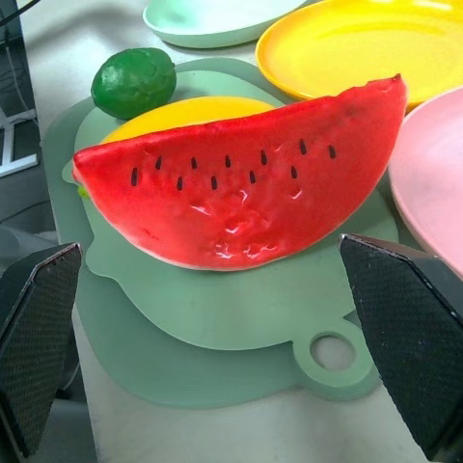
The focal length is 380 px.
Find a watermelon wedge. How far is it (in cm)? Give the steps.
Location: (233, 193)
Opposite edges: (109, 221), (389, 156)
Size in the image = √((389 - 109)² + (221 - 156)²) = 287 px
True size ≈ 14.2 cm
Depth = focal length × true size / size in the image = 380 × 14.2 / 287 = 18.8 cm
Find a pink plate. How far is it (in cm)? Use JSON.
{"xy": [440, 158], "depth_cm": 21.8}
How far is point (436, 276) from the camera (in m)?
0.070
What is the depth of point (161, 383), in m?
0.179
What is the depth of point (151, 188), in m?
0.181
